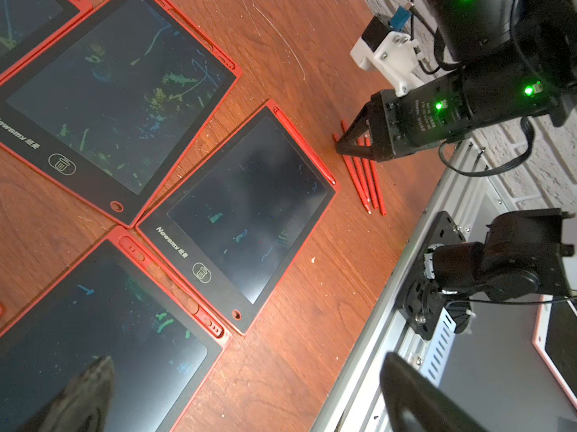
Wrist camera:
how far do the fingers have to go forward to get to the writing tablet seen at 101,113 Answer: 19.3 cm
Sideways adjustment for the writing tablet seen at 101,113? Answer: Left 13.5 cm
